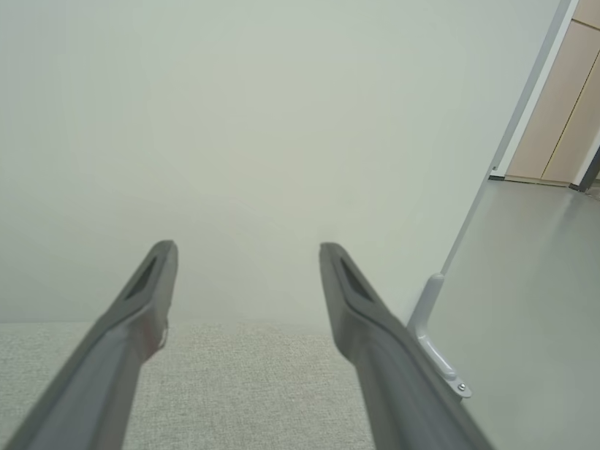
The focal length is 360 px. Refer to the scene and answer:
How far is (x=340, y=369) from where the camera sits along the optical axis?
373 mm

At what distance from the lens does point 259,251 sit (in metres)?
0.67

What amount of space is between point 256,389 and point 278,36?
466 mm

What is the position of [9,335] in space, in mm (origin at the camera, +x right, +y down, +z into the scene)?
(-262, 102, 287)

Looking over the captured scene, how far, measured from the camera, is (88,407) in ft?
0.19

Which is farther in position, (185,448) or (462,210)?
(462,210)

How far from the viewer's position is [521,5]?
64.9cm

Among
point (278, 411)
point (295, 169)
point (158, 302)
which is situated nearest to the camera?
point (158, 302)

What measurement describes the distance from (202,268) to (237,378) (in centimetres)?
34.9

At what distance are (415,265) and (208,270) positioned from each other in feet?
1.49

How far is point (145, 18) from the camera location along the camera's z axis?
0.44 meters

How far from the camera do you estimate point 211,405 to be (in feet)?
0.92

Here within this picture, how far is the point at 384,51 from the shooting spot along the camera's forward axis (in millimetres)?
594

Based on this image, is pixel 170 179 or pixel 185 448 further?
pixel 170 179

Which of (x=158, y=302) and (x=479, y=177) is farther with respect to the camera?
(x=479, y=177)

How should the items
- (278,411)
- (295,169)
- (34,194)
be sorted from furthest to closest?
(295,169) > (34,194) > (278,411)

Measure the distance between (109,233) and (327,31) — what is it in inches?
18.09

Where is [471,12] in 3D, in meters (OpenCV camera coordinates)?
(0.271, -0.340, 0.619)

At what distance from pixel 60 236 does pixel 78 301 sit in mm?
128

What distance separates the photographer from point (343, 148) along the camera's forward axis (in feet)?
2.12

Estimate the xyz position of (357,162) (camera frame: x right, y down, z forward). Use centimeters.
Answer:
(9.9, -11.1, 66.9)

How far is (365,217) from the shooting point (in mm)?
729

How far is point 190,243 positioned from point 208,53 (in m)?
0.30
